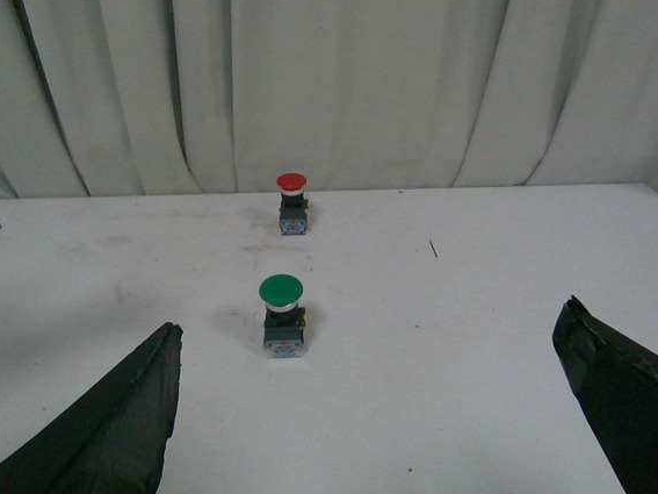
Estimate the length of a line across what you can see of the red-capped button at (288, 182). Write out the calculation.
Physical size: about 3.6 cm
Edge pixels: (276, 182), (305, 182)
Apparent size = 305 - 276 = 29 px
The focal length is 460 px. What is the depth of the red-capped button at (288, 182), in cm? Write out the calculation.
Depth = focal length * physical size / apparent size = 460 * 3.6 / 29 = 57.1 cm
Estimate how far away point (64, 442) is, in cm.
6.5
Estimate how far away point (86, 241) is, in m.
0.602
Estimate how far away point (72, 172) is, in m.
0.674
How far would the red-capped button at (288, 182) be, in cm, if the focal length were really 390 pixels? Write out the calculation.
Depth = focal length * physical size / apparent size = 390 * 3.6 / 29 = 48.4 cm
